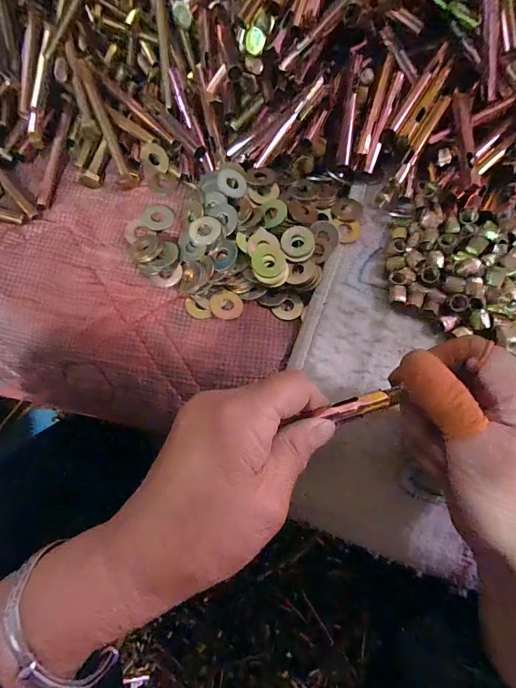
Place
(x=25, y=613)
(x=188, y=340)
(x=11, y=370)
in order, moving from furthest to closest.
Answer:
(x=11, y=370), (x=188, y=340), (x=25, y=613)

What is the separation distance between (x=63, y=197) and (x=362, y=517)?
1.084 feet

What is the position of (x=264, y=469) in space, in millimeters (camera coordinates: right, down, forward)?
(3, 57, 160)

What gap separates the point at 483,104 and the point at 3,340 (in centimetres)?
42.5

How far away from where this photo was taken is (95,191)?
0.291m

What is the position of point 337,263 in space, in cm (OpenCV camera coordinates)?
(6.0, -6.1, 26.8)

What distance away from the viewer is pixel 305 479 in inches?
9.42

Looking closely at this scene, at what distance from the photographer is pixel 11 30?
29.2cm

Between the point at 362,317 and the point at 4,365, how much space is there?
27.4 cm

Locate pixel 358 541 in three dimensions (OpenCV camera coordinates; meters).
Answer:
(0.069, 0.136, 0.243)

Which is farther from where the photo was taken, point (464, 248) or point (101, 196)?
point (101, 196)

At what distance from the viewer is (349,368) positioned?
0.805 ft

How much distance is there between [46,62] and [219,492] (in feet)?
1.164

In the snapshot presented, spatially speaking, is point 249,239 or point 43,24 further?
point 43,24

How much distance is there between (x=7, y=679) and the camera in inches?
5.46

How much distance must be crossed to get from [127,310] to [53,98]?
20.2 centimetres

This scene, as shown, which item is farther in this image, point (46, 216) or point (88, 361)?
point (46, 216)

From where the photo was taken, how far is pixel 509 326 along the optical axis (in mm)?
241

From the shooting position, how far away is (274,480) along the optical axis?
0.160 metres

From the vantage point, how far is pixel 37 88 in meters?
0.277

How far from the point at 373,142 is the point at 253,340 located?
0.628ft

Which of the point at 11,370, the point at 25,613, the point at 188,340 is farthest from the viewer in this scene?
the point at 11,370

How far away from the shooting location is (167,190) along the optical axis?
0.297m
